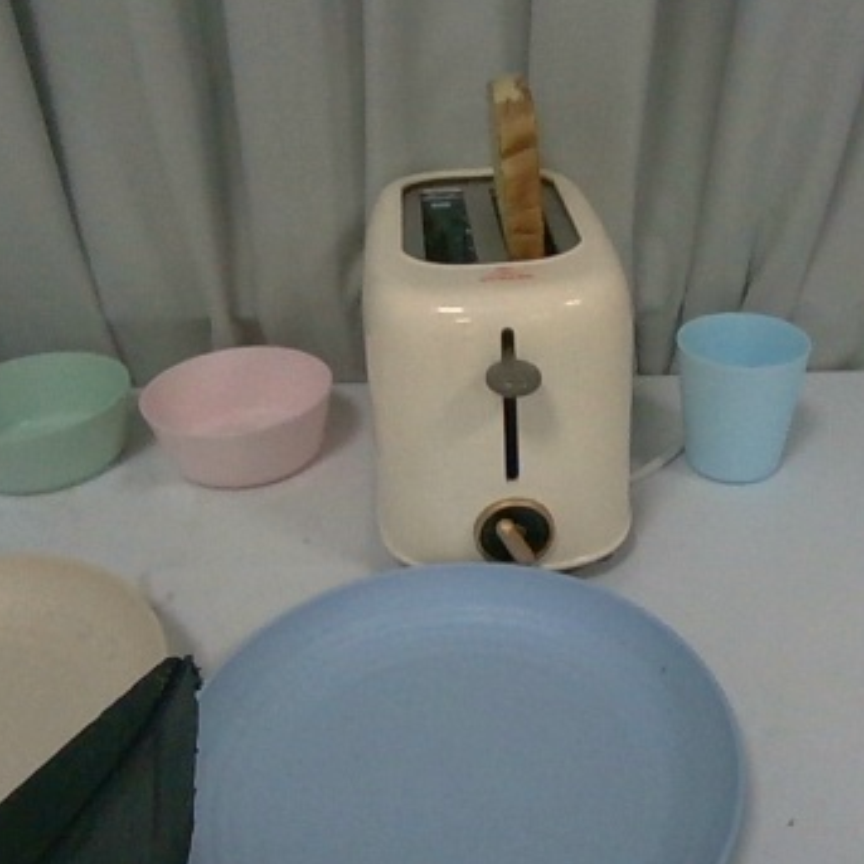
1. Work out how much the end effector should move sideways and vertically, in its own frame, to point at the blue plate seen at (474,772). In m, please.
0.01 metres left, then 0.25 metres down
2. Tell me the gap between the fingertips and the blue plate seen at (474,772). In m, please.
0.33 metres
